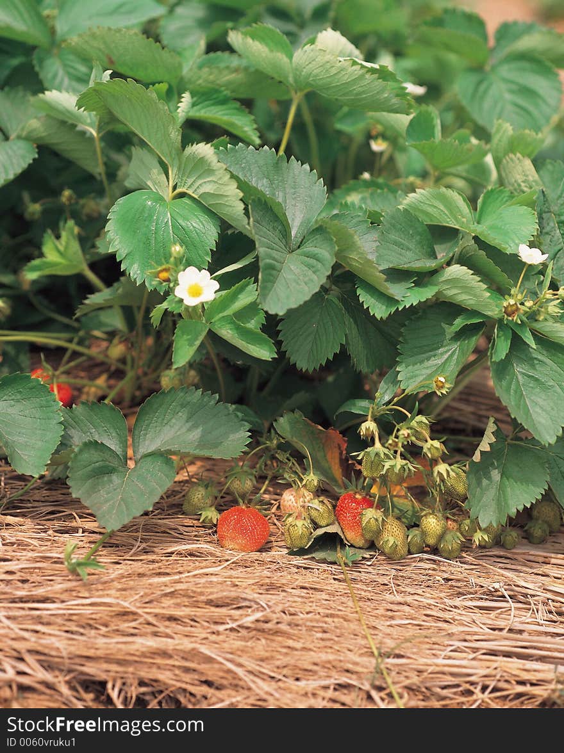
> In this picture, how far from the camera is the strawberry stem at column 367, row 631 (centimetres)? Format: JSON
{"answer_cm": 66}
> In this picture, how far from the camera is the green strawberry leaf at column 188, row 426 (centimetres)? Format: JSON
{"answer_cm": 73}
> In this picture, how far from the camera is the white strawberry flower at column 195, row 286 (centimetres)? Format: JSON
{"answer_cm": 69}
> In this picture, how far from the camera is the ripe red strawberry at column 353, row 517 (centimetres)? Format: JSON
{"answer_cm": 74}
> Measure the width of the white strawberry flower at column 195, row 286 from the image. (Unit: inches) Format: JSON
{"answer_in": 1}
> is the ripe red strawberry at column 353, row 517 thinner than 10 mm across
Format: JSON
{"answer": false}
